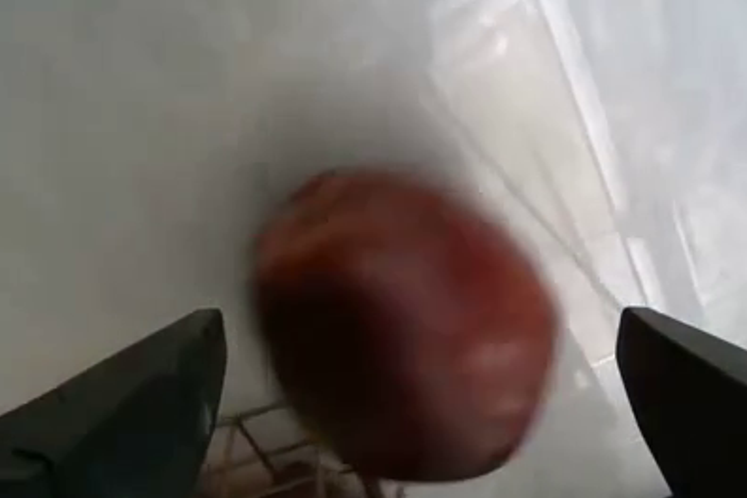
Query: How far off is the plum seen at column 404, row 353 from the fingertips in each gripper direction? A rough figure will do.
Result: 0 cm left / 1 cm down / 2 cm forward
